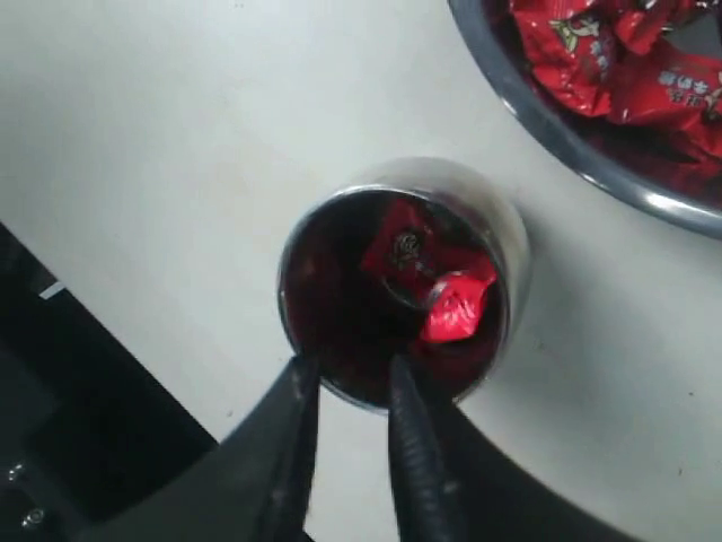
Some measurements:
claw alignment to the red candy at pixel [570, 51]	6 centimetres to the right and 7 centimetres up
claw alignment to the bowl at pixel [625, 160]	8 centimetres to the right and 4 centimetres up
fingertip plane to the red candy at pixel [570, 51]	7 centimetres
fingers to the bowl at pixel [625, 160] forward along the tool axis	7 centimetres
